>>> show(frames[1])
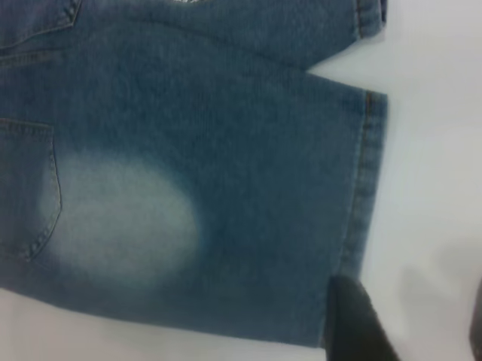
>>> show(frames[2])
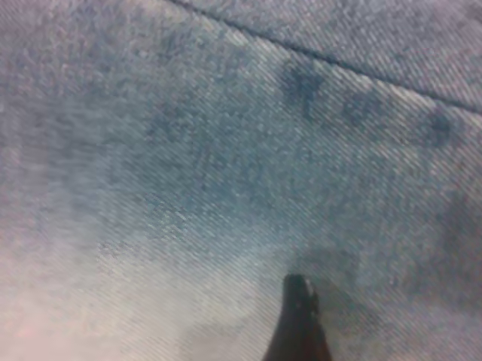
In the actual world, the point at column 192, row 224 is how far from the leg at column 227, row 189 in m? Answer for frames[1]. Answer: Somewhere around 0.039 meters.
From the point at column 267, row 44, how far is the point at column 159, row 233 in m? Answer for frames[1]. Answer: My estimate is 0.171 meters.
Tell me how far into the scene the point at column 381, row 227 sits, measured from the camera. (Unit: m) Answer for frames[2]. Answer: I'd estimate 0.116 meters.
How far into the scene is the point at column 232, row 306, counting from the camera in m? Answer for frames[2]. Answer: I'd say 0.126 meters.
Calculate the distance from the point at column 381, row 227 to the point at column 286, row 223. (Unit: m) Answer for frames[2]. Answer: Roughly 0.024 meters.
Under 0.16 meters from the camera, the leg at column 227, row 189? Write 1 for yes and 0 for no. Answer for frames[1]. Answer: 0
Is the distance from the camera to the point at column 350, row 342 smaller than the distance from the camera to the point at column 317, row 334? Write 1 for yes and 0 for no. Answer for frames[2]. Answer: 0
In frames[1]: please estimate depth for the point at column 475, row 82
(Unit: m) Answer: Maybe 0.311 meters.
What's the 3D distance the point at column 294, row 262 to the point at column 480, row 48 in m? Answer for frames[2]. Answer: That's roughly 0.067 meters.
